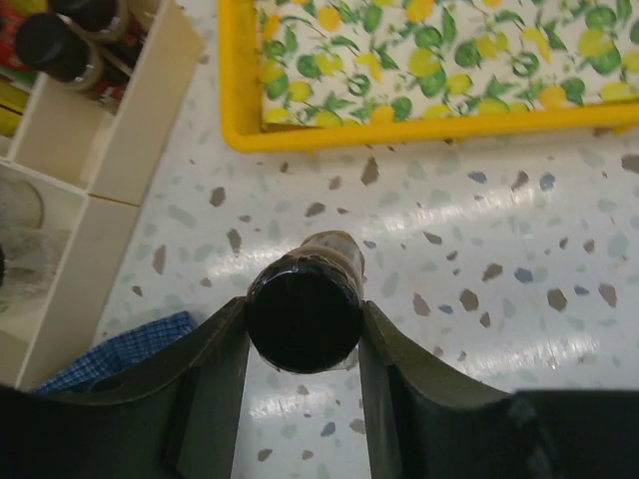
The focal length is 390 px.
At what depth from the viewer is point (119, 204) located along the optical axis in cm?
33.0

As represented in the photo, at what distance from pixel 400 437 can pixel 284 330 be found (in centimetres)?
7.0

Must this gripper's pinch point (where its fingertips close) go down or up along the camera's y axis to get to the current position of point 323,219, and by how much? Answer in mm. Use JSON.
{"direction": "up", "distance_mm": 45}

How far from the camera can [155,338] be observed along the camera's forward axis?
1.052 feet

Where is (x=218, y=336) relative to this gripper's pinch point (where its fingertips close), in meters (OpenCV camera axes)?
(-0.020, 0.000, -0.047)

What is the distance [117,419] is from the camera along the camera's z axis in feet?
0.164

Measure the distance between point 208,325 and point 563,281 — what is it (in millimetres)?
312

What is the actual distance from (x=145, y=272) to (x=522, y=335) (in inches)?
13.32

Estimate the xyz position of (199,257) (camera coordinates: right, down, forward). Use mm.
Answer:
(-116, 14, 356)

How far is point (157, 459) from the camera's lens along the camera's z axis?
2.48 inches

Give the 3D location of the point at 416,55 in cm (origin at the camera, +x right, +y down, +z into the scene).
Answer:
(7.2, -14.9, 30.8)

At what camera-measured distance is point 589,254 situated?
319 millimetres

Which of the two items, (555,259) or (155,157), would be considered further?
(155,157)

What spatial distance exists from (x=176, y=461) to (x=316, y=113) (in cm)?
29.5

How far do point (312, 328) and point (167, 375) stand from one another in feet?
0.200

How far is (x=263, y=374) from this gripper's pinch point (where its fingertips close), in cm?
22.2

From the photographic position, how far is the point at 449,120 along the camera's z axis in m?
0.278

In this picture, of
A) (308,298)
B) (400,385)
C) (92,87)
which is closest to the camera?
(400,385)

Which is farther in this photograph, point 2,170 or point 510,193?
point 2,170

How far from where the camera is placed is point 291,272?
13.1cm

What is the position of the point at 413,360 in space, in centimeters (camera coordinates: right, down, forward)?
(2.0, 2.6, 8.7)

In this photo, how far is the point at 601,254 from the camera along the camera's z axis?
1.043ft

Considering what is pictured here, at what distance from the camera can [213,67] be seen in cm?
36.3

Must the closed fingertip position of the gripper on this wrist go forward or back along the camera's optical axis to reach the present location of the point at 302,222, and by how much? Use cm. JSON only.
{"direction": "forward", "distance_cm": 19.9}

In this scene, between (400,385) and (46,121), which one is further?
(46,121)

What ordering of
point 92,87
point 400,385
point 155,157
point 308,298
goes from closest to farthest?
point 400,385 → point 308,298 → point 92,87 → point 155,157

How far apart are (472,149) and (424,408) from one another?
0.318 meters
